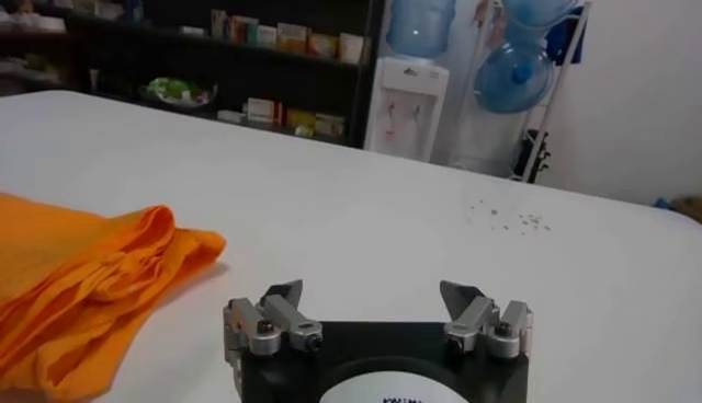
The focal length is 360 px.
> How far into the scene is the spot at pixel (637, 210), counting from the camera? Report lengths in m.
0.594
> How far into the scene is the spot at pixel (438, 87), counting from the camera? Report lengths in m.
1.447
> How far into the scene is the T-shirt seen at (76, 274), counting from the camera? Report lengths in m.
0.258
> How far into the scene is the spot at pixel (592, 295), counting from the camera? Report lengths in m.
0.370
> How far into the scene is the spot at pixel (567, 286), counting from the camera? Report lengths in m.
0.377
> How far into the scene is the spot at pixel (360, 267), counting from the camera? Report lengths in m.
0.355
